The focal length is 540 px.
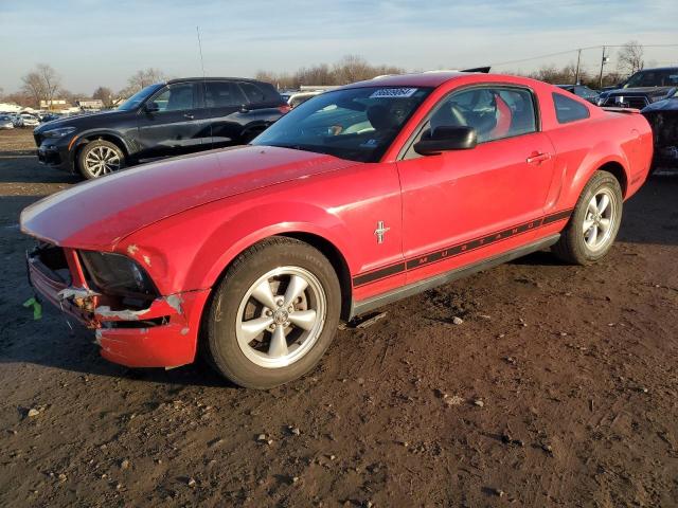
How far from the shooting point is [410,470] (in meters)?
2.25

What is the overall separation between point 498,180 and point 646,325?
1.34 metres

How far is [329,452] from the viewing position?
2.38m

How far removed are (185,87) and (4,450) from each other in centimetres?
789

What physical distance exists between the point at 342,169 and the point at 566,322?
184 cm

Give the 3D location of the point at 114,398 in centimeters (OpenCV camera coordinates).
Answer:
(-118, 76, 284)

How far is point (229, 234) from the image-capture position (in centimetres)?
260

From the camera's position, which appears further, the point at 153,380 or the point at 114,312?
the point at 153,380

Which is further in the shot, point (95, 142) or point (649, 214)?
point (95, 142)

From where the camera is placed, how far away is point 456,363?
3102 mm

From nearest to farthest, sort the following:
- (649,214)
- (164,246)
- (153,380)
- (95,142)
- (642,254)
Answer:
(164,246), (153,380), (642,254), (649,214), (95,142)

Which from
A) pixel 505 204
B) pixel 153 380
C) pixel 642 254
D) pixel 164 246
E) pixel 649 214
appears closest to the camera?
pixel 164 246

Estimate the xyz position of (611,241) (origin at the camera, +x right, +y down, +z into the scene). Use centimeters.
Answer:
(242, -11, 479)

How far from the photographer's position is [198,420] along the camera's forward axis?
263cm

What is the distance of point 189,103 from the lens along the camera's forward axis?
9.29 m

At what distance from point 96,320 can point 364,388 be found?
1386mm

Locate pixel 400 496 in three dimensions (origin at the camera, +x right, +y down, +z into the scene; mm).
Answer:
(242, 949, 2109)

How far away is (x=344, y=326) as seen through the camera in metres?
3.60

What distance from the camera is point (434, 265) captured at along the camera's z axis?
11.3 feet

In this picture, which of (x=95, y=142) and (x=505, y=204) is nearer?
(x=505, y=204)

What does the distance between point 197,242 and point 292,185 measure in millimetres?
624

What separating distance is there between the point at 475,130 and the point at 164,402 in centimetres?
242

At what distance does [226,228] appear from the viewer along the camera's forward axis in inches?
103
